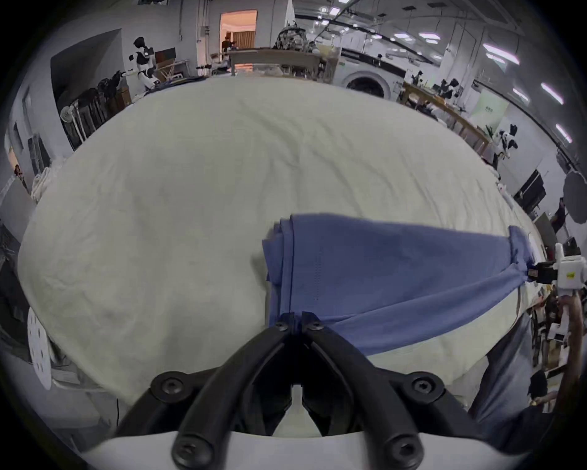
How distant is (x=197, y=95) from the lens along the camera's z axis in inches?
14.82

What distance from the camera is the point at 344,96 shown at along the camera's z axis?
531mm

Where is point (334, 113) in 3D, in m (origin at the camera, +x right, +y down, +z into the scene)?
(0.103, -0.304, 0.367)

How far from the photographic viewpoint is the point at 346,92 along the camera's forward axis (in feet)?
1.974

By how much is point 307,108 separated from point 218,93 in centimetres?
27.7

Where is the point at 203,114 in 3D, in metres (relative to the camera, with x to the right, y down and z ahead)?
(-0.196, -0.261, 0.292)

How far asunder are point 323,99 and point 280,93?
0.134 meters

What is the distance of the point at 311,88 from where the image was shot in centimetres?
53.3

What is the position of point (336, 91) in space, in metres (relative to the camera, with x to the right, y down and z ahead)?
(0.183, -0.614, 0.576)

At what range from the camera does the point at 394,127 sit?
1.343 feet

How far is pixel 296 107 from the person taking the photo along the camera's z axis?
35.2cm

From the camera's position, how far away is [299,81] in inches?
23.85

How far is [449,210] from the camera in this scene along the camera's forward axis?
0.820 feet

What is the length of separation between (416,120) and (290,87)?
1.939 feet

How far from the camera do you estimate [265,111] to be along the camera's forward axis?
12.29 inches

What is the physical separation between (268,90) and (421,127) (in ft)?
2.012
